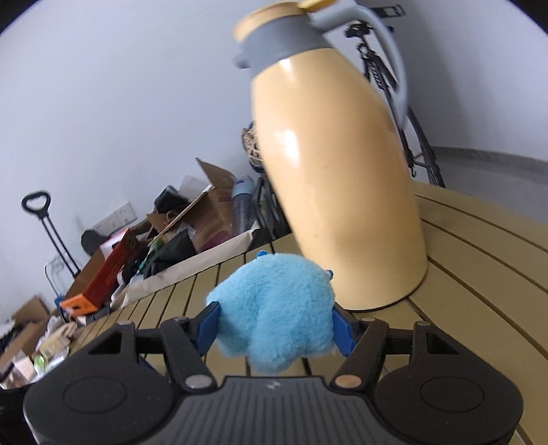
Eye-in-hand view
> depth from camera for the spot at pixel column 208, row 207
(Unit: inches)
26.7 inches
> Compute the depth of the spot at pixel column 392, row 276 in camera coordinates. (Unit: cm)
22.5 centimeters
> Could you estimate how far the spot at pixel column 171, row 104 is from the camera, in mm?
902 millimeters
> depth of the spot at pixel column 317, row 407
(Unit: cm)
4.8 centimeters
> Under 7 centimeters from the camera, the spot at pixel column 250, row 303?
no
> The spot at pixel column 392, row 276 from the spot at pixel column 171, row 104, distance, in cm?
108.3 centimeters
